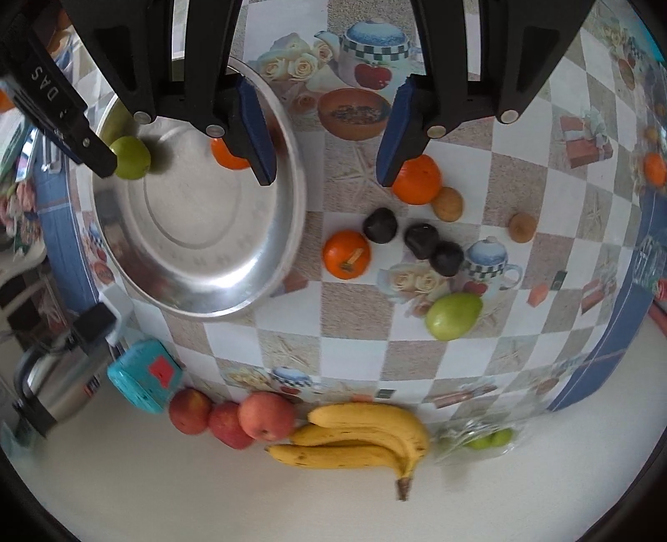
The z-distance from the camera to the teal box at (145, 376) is twenty-four centimetres.
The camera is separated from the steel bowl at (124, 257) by twenty-one centimetres.
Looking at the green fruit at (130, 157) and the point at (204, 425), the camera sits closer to the green fruit at (130, 157).
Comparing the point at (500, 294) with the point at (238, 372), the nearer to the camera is the point at (500, 294).
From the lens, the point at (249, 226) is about twenty-one centimetres away.
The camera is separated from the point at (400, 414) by twenty-six centimetres.
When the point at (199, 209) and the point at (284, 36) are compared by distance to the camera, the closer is the point at (284, 36).
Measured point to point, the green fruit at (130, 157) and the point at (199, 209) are eight centimetres apart.
